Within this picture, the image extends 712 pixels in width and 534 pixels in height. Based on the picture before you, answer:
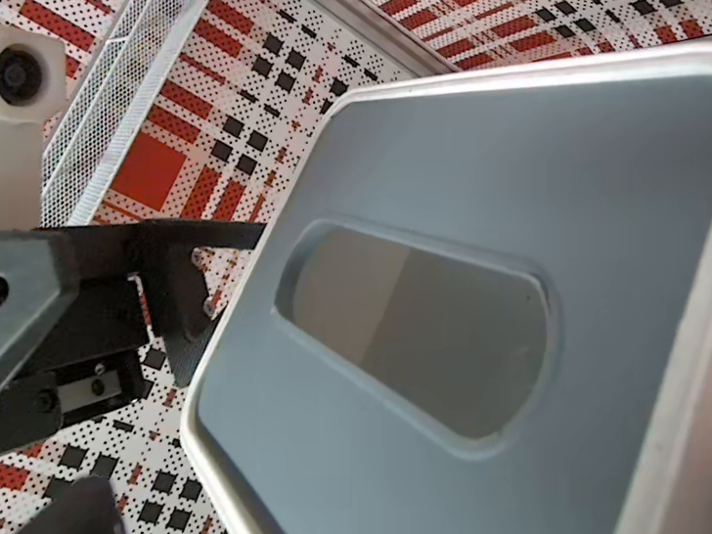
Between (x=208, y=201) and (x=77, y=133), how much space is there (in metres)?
0.183

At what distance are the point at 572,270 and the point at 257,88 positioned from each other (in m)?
0.730

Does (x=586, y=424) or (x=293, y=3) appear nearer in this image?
(x=586, y=424)

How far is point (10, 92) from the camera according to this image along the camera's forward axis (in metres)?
0.247

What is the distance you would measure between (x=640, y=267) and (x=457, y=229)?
5.0cm

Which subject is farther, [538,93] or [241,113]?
[241,113]

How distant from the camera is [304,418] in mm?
172

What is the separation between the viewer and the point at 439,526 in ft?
0.404

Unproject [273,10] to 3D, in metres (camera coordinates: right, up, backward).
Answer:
(-0.101, 0.299, -0.792)

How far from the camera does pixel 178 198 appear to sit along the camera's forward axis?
775 millimetres

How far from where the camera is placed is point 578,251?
0.379 ft

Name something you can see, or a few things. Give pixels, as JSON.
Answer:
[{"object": "grey slotted lid", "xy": [492, 333]}]

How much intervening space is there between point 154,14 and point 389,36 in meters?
0.315

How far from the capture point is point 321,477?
0.515ft

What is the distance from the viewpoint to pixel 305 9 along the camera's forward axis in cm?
80.8

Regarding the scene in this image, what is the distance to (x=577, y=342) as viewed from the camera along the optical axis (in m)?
0.110

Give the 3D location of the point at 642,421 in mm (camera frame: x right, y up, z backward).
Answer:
(42, -20, -96)

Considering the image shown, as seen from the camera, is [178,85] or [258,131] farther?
[258,131]
